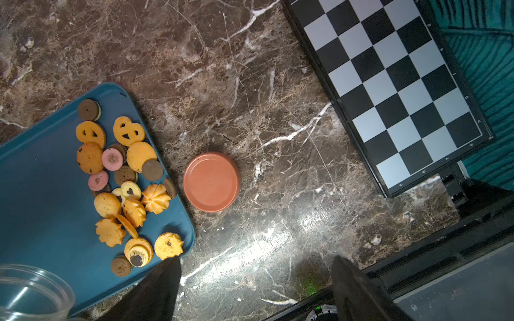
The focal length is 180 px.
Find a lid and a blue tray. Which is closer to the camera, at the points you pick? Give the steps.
Lid: pixel (211, 176), depth ≈ 25.6 cm
Blue tray: pixel (49, 215), depth ≈ 28.6 cm
Comparison: 25.6 < 28.6
Closer to the camera: lid
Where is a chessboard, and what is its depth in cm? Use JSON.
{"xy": [375, 48], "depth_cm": 22.8}
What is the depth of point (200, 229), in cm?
28.0
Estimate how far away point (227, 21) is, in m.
0.27
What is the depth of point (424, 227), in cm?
26.2
